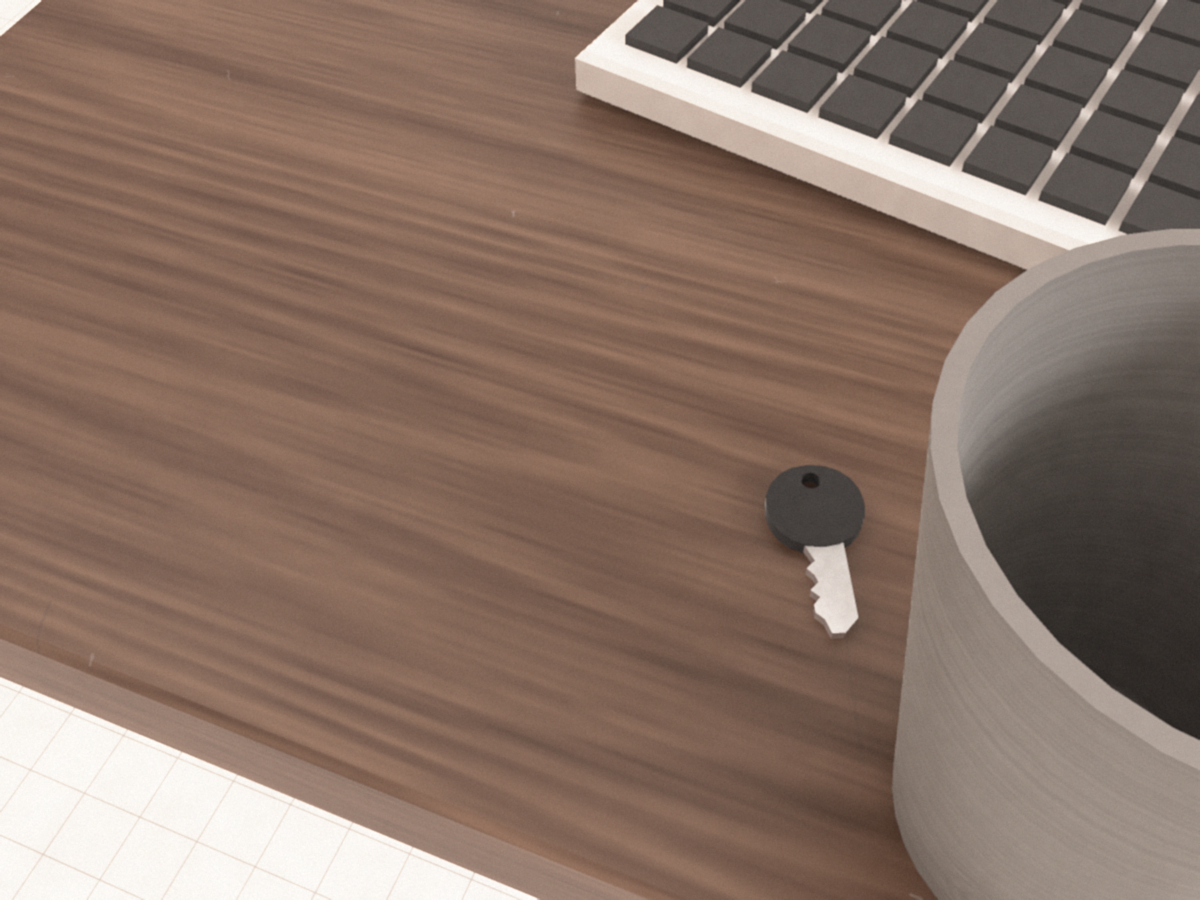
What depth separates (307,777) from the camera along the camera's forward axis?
0.758ft

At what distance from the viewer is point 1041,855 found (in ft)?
0.517

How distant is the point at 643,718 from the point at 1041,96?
187 mm

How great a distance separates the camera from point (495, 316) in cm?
28.7

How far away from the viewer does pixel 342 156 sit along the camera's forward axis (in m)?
0.322

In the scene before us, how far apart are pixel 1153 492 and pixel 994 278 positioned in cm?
11.1

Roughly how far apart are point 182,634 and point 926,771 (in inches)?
5.55

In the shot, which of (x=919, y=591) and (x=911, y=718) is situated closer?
(x=919, y=591)

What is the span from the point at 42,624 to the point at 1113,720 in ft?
0.650

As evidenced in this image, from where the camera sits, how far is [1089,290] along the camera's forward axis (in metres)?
0.161

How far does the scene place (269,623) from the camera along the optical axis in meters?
0.239

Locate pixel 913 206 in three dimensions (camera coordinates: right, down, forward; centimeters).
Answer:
(7.5, -5.8, 29.6)

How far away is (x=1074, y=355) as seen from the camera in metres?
0.169

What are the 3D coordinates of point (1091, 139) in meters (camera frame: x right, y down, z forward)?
(0.117, -0.074, 0.295)

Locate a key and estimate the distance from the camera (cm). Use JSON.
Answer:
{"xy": [820, 535], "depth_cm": 24.5}

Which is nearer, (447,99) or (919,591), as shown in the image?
(919,591)

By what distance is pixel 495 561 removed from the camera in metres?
0.246

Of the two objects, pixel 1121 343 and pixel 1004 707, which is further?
pixel 1121 343
